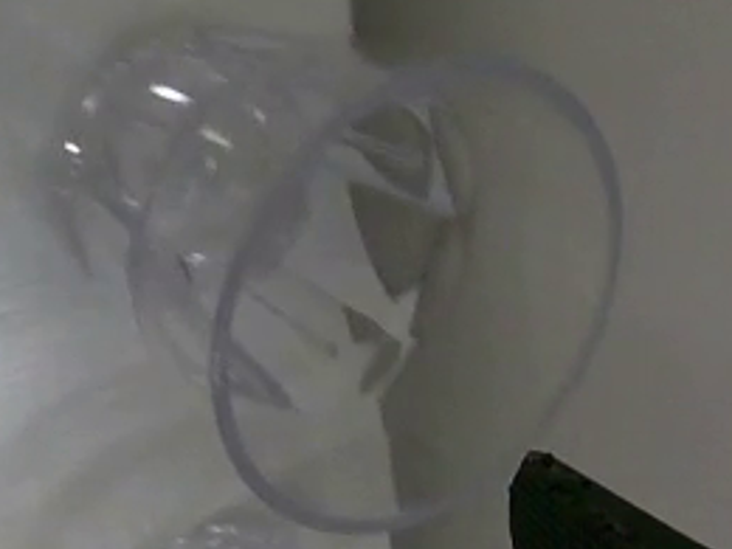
The range from the camera to the spot at (446, 226) is 12 inches.
In this photo, of the spot at (263, 373) and the spot at (581, 499), the one closer to the camera is the spot at (581, 499).
In this image, the depth of the spot at (713, 147) is roughly 9 inches.
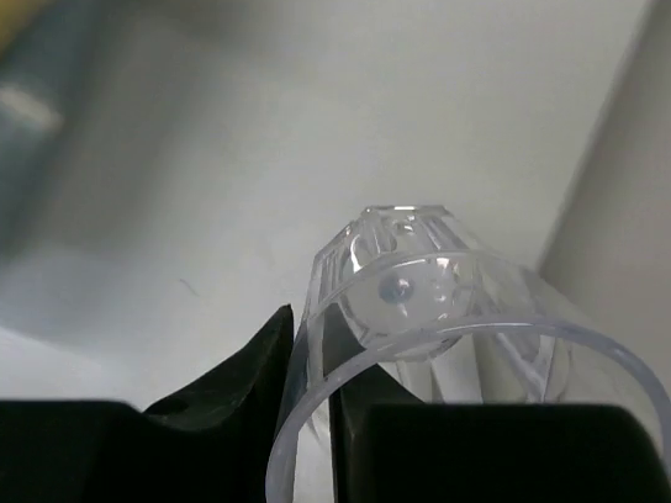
The range from the camera to the spot at (397, 180) is 16 inches.
In this image, the depth of the spot at (56, 125) is roughly 14 inches.
